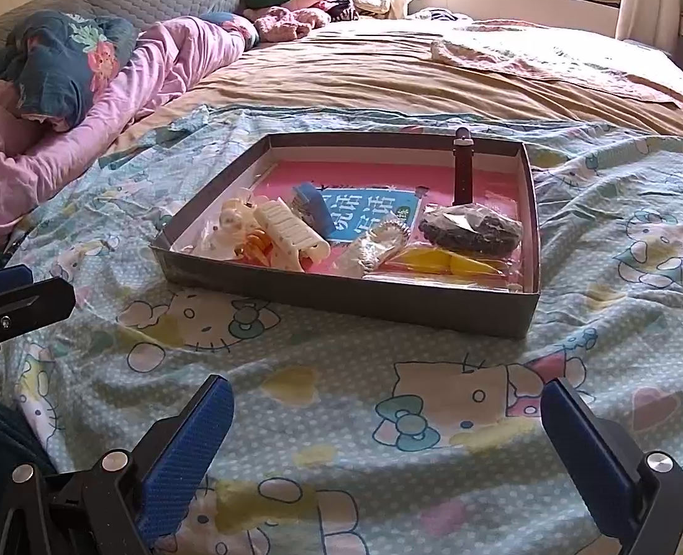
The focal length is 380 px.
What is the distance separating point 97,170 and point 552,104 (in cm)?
80.3

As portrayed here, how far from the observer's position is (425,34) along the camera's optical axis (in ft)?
3.648

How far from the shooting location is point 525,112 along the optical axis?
1.609 ft

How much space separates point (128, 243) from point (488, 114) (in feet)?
1.695

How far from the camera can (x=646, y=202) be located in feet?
0.944

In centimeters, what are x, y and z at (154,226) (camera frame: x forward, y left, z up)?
(39.1, 21.2, 5.6)

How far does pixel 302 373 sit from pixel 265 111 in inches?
22.30

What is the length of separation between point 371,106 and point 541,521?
611 millimetres

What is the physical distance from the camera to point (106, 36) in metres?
0.607

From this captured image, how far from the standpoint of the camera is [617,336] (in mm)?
201

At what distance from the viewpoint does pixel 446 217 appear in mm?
259

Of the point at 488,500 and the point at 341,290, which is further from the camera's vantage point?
the point at 341,290

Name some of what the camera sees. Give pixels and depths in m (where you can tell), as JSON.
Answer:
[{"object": "shallow grey box", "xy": [352, 295], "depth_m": 0.245}, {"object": "dark watch strap", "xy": [462, 171], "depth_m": 0.284}, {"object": "clear bag", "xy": [468, 231]}]

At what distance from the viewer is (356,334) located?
0.243 meters

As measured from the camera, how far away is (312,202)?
0.296 metres

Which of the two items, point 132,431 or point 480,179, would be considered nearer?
point 132,431

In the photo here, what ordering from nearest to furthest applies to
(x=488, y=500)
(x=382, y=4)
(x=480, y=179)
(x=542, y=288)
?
(x=488, y=500) → (x=542, y=288) → (x=480, y=179) → (x=382, y=4)

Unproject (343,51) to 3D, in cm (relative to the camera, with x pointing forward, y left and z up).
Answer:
(97.8, 1.2, 65.8)
